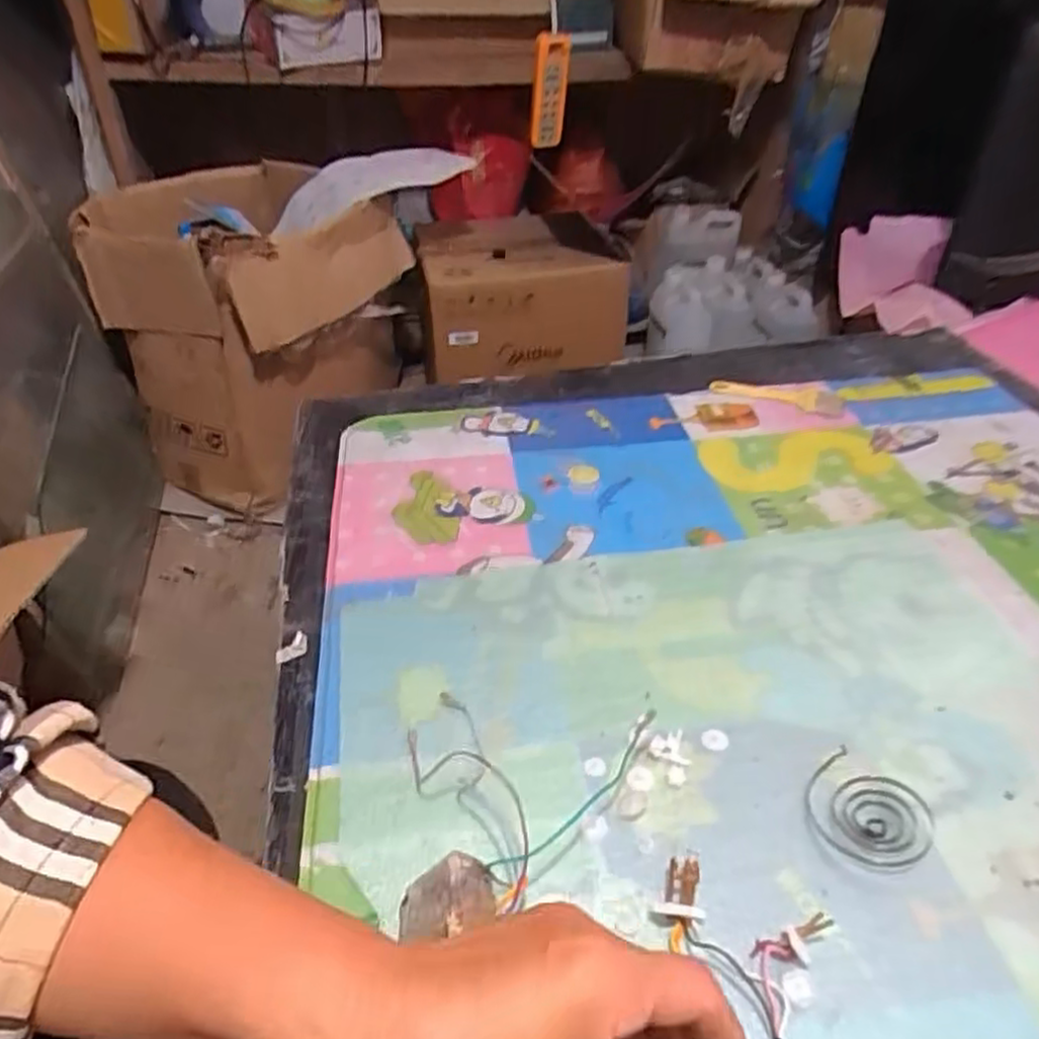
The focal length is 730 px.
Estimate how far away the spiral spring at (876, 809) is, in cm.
51.9
